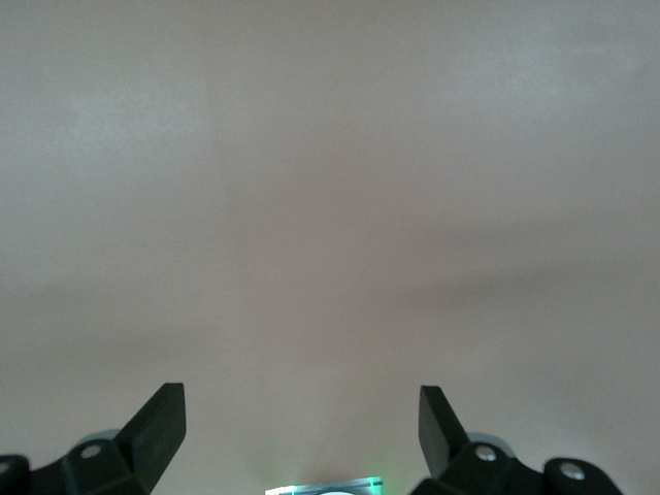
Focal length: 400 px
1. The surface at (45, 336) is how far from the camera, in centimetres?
Maybe 57.9 cm.
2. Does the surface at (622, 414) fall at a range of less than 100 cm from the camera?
Yes
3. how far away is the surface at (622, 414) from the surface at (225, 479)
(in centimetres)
66.1 cm
